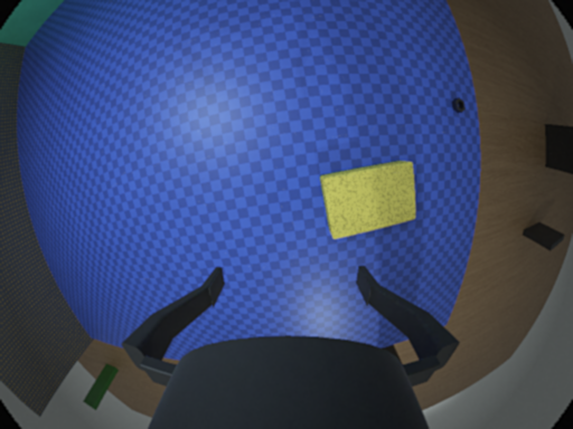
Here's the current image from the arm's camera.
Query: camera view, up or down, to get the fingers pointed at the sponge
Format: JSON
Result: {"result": "up"}
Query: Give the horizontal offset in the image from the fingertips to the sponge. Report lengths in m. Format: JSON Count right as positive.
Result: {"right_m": 0.085}
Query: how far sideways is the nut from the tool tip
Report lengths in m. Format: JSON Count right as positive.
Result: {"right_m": 0.242}
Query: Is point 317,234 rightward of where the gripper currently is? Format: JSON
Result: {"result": true}
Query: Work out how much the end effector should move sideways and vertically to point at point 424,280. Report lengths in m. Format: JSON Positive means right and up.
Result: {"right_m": 0.225, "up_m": -0.105}
